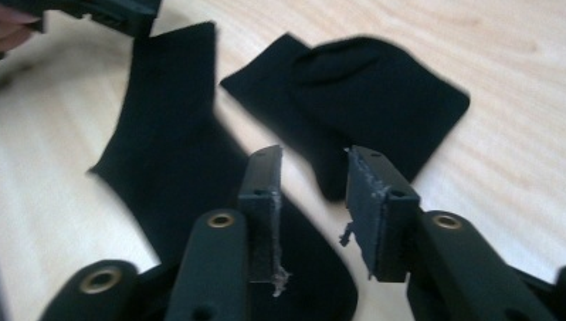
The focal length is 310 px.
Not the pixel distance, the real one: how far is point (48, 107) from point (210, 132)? 15.0 centimeters.
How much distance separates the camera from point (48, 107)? 25.2 centimeters.
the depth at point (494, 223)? 15.5 centimeters.
